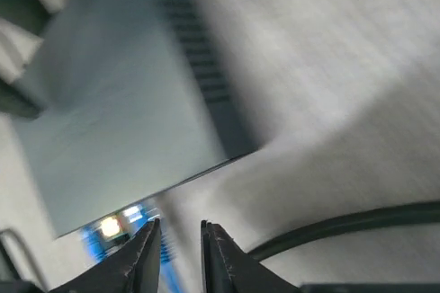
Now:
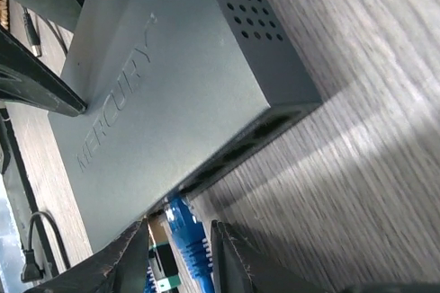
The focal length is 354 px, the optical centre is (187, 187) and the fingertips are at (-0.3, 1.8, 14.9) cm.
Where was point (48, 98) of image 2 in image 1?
[7, 101]
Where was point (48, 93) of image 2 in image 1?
[8, 97]
